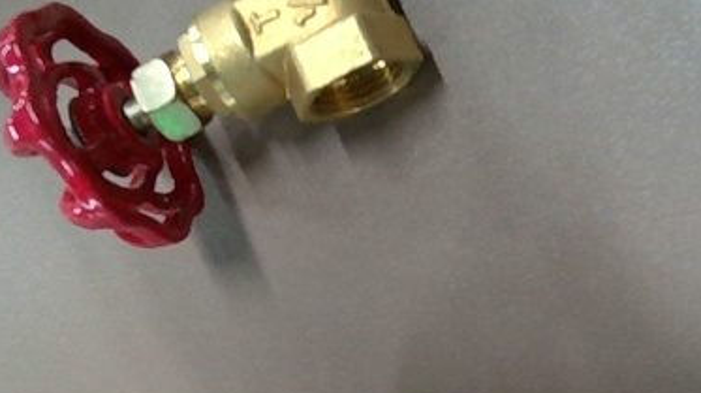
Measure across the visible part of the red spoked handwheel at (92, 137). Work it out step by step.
Real span ≈ 4.8 cm
Edge pixels: (21, 14), (155, 244)
Span in pixels = √((155 - 21)² + (244 - 14)²) = 266 px
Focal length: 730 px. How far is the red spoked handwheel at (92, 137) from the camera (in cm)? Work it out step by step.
Depth = focal length · real span / span in pixels = 730 · 4.8 / 266 = 13.2 cm
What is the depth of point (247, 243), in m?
0.17
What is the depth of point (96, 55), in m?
0.15
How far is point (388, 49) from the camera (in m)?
0.13
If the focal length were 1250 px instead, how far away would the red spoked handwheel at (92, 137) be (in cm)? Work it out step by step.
Depth = focal length · real span / span in pixels = 1250 · 4.8 / 266 = 22.6 cm
